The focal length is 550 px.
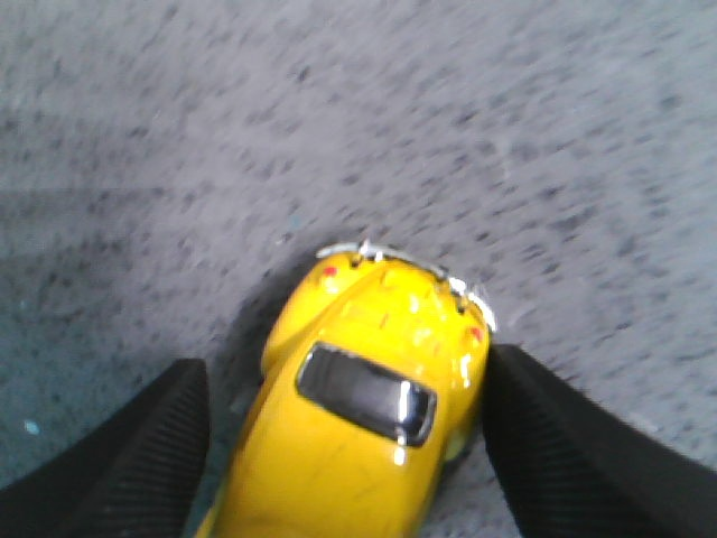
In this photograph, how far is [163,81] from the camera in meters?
0.14

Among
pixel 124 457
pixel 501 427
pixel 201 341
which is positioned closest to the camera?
pixel 124 457

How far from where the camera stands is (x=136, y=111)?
14.2cm

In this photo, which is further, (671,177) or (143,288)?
(143,288)

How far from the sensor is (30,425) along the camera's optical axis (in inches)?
6.30

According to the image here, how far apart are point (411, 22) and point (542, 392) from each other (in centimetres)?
8.7

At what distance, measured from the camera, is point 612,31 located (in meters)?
0.12

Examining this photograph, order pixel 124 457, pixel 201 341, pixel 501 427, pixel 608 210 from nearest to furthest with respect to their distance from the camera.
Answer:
pixel 124 457 < pixel 501 427 < pixel 608 210 < pixel 201 341

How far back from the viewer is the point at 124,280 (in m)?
0.15

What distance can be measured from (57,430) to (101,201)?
0.224 feet

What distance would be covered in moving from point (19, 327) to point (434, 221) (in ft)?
0.39

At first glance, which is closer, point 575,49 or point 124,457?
point 124,457

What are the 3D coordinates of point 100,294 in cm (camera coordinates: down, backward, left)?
(1.4, -15.1, 7.1)

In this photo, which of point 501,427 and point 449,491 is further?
point 449,491

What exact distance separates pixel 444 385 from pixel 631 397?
58mm

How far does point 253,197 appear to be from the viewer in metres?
0.14

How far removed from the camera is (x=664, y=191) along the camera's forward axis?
12.5 cm

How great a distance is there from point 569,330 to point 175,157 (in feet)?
0.35

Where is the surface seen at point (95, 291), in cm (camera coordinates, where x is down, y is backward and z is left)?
(1.3, -15.1, 7.2)

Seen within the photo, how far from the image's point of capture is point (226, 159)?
5.50 inches

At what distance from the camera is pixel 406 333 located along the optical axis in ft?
0.34

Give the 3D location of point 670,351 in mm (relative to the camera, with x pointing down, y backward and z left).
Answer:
(25, -130, -73)

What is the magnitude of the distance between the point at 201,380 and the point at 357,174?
0.196ft
